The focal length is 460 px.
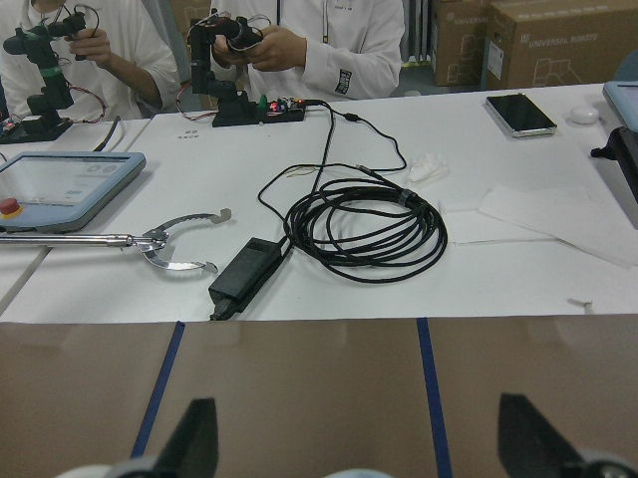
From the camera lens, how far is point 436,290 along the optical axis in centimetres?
56.8

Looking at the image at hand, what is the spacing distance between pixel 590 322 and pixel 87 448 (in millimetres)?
444

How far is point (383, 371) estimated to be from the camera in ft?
1.31

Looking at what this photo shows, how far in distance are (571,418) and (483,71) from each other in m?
2.58

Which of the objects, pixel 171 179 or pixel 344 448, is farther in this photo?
pixel 171 179

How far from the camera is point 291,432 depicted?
14.43 inches

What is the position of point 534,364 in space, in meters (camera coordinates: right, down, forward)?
(0.180, 0.106, 0.389)

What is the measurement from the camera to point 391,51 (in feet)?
4.01

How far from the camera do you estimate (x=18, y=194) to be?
2.600ft

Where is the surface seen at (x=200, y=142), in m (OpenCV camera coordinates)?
(-0.243, -0.195, 0.939)

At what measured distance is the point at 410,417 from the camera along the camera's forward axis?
366mm

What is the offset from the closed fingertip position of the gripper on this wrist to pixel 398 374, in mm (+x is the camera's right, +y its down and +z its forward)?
(54, 58, 235)

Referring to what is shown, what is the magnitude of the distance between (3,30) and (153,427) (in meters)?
1.35

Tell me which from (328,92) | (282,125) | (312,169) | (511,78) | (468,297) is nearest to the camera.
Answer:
(468,297)

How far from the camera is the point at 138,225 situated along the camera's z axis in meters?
0.74

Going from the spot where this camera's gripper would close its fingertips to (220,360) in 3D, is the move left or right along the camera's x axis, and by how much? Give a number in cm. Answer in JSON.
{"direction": "left", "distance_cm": 10.4}

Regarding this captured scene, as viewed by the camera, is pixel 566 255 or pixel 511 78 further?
pixel 511 78

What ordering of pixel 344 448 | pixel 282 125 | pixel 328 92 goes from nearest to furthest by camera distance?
1. pixel 344 448
2. pixel 282 125
3. pixel 328 92

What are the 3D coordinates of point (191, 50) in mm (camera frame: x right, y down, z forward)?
(-270, -395, 968)

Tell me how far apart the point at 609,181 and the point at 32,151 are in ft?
3.39

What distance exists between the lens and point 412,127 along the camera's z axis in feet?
2.93

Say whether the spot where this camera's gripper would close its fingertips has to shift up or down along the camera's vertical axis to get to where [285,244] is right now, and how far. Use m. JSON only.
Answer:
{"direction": "up", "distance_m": 0.050}

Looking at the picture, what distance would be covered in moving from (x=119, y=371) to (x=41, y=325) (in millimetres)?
122

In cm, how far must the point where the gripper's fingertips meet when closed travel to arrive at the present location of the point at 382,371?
25.0

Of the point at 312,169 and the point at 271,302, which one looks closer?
the point at 271,302

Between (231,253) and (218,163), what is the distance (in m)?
0.27

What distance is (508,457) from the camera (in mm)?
138
